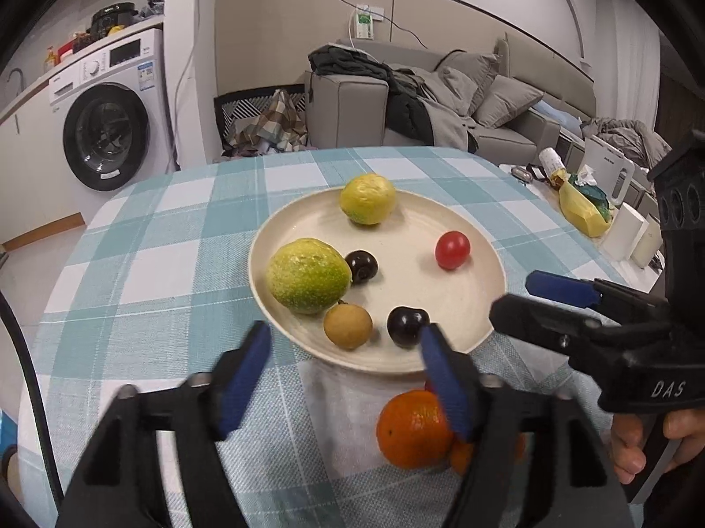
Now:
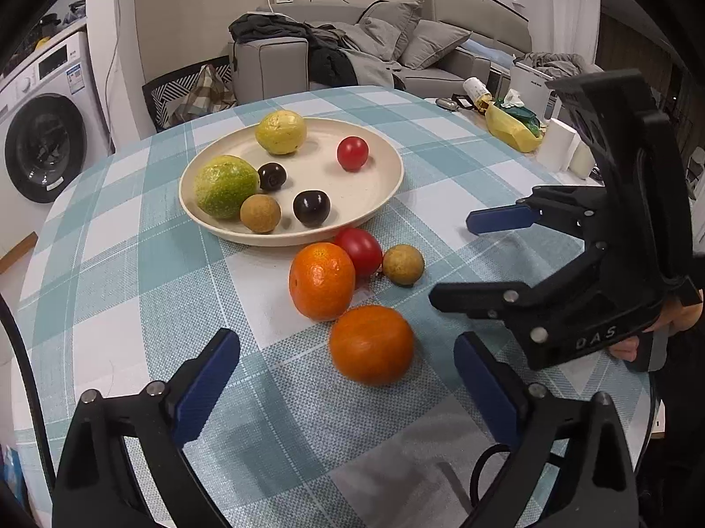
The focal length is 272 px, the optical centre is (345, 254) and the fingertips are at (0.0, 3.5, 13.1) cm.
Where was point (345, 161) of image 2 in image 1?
[443, 259]
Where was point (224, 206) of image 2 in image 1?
[306, 307]
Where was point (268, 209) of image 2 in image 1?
[360, 327]
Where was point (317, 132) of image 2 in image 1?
[410, 210]
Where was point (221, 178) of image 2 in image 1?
[308, 275]
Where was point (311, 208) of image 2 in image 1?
[408, 327]
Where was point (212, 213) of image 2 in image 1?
[289, 306]
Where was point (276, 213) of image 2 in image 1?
[368, 330]
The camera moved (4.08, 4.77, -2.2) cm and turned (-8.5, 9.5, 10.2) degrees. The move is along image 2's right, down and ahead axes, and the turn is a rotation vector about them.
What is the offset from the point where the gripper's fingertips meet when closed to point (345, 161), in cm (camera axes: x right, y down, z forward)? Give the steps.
Match in image 1: (443, 259)
Lens distortion: too large to triangulate
Depth ≈ 23.8 cm
Right of the camera ≈ 0.0 cm
Down from the camera ≈ -8.5 cm
From the fingertips = (right, down, depth) - fingertips = (0.0, -8.5, 23.8) - (0.0, 3.5, 13.1) = (0.0, -12.0, 10.7) cm
Between the fingers? no
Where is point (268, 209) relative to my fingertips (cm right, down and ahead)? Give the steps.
Match in image 1: (360, 327)
Lens distortion: small
Without the rotation = (360, 327) rotated by (8.5, -9.5, -10.2) degrees = (324, 286)
Shift in y = 286 - 209 = 77 px
Pixels from centre = 286 - 254 = 32 px
Depth = (focal length * move down - pixels from centre * move ahead) / shift = (272 * 4.77 - 32 * (-2.2)) / 77 = (1297.44 - (-70.4)) / 77 = 1367.84 / 77 = 17.8 cm
Right of the camera ≈ -5.2 cm
Down from the camera ≈ -3.0 cm
From the fingertips = (right, down, depth) - fingertips = (-5.2, -3.0, 17.8) - (0.0, 3.5, 13.1) = (-5.2, -6.5, 4.7) cm
Between the fingers? no
